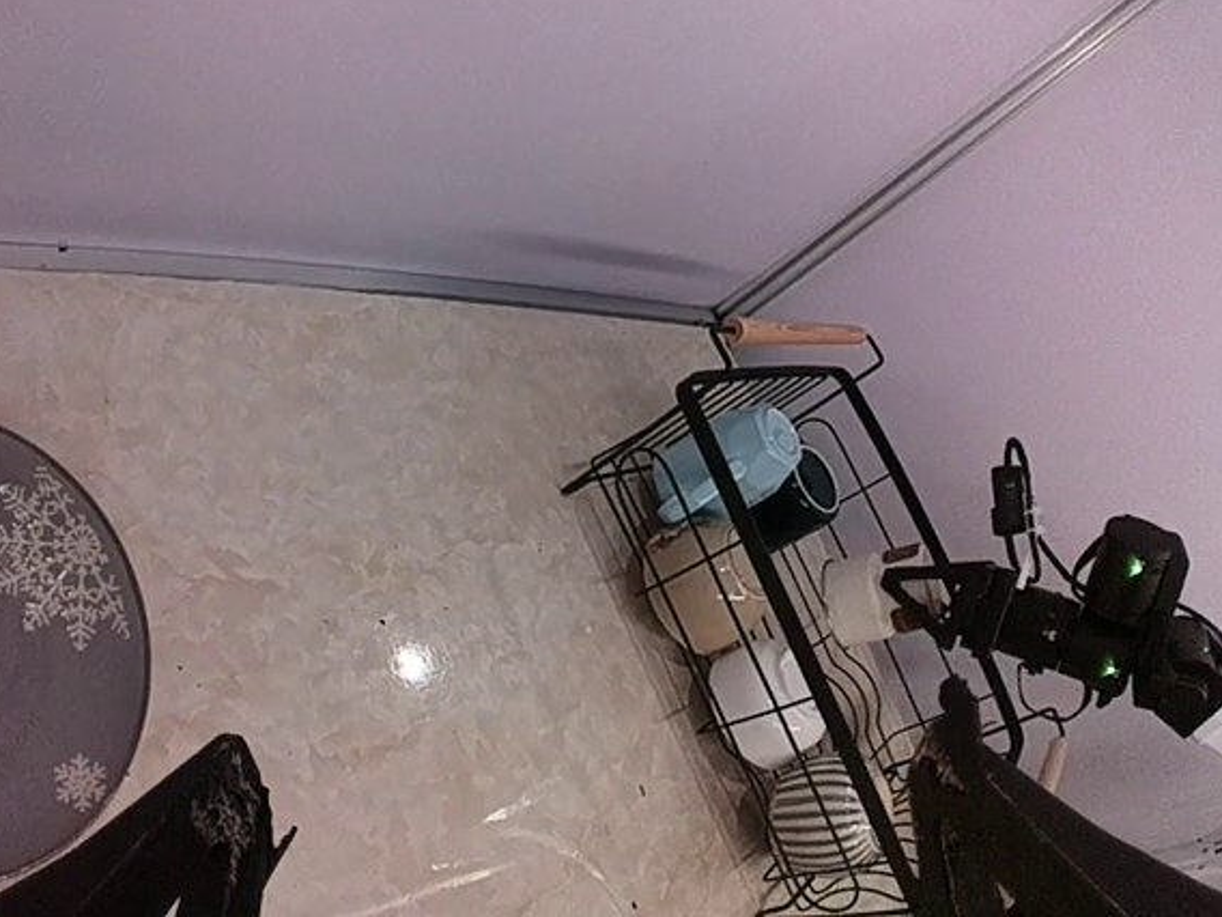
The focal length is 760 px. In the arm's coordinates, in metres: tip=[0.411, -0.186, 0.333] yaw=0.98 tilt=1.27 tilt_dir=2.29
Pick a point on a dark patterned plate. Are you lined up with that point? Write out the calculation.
Dark patterned plate: at (16, 621)
Spot straight below the gripper: (159, 859)
Gap right in the image ≈ -0.095 m
Gap up in the image ≈ 0.082 m
Image right, in the arm's axes = (cos(yaw), sin(yaw)) = (cos(0.98), sin(0.98)) = (0.557, 0.830)
Image up, in the arm's axes = (-sin(yaw), cos(yaw)) = (-0.830, 0.557)
Move = gap right × image right + gap up × image up = -0.095 × (0.557, 0.830) + 0.082 × (-0.830, 0.557) = (-0.121, -0.033) m
Target = tip + move = (0.411, -0.186) + (-0.121, -0.033) = (0.290, -0.219) m
Length of the move = √((-0.121)² + (-0.033)²) = 0.125 m
Lined up (within 0.02 m)? 0.125 ≥ 0.02, so no
